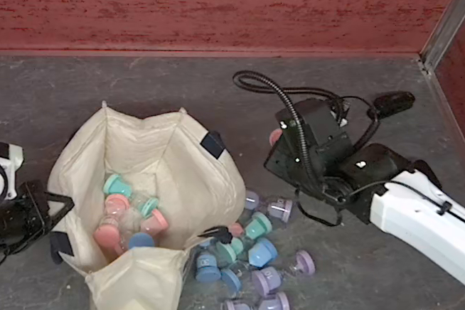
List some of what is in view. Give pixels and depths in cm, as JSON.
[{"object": "blue hourglass", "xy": [263, 252], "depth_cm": 89.4}, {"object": "pink hourglass", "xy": [110, 237], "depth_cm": 87.1}, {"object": "cream canvas tote bag", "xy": [167, 155], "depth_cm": 96.5}, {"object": "small black device", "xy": [386, 104], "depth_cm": 109.8}]
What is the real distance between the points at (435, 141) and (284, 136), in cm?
59.7
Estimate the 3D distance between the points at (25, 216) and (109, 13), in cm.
61.9
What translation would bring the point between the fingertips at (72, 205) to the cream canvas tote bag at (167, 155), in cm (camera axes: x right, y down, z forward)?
14.1, -5.2, 20.6
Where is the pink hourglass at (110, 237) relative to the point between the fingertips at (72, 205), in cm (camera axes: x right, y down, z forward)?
4.4, 7.6, 11.2
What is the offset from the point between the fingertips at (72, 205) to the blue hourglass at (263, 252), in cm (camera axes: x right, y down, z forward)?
30.8, 11.0, 13.5
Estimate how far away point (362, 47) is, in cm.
126.8
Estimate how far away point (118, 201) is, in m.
0.955
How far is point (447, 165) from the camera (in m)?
1.048
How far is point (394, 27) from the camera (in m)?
1.201
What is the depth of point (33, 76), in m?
1.190
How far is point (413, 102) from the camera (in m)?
1.126
